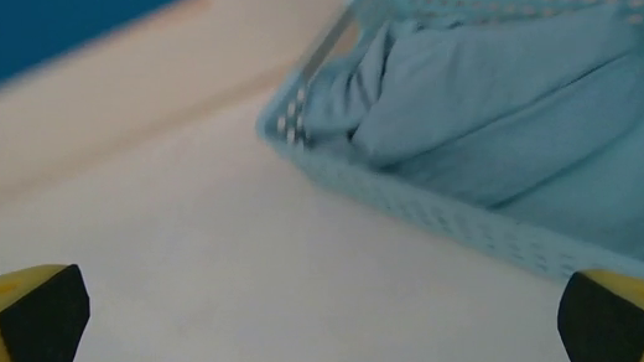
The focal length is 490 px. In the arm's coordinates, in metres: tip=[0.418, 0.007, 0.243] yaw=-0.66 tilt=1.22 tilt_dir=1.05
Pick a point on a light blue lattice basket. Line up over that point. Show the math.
Light blue lattice basket: at (417, 206)
Spot straight below the gripper: below the image
Error right in the image ≈ -0.005 m
Error up in the image ≈ 0.128 m
Image right, in the arm's axes = (cos(yaw), sin(yaw)) = (cos(-0.66), sin(-0.66)) = (0.790, -0.613)
Image up, in the arm's axes = (-sin(yaw), cos(yaw)) = (0.613, 0.790)
Move = error right × image right + error up × image up = -0.005 × (0.790, -0.613) + 0.128 × (0.613, 0.790) = (0.075, 0.104) m
Goal = tip + move = (0.418, 0.007) + (0.075, 0.104) = (0.493, 0.111) m
Length of the move = √(0.075² + 0.104²) = 0.128 m
Lined up already (within 0.02 m)? 0.128 ≥ 0.02, so no
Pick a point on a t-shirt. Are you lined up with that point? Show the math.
T-shirt: at (504, 105)
Spot straight below the gripper: below the image
Error right in the image ≈ 0.066 m
Error up in the image ≈ 0.199 m
Image right, in the arm's axes = (cos(yaw), sin(yaw)) = (cos(-0.66), sin(-0.66)) = (0.790, -0.613)
Image up, in the arm's axes = (-sin(yaw), cos(yaw)) = (0.613, 0.790)
Move = error right × image right + error up × image up = 0.066 × (0.790, -0.613) + 0.199 × (0.613, 0.790) = (0.174, 0.117) m
Goal = tip + move = (0.418, 0.007) + (0.174, 0.117) = (0.592, 0.124) m
Length of the move = √(0.174² + 0.117²) = 0.210 m
Lined up (within 0.02 m)? 0.210 ≥ 0.02, so no
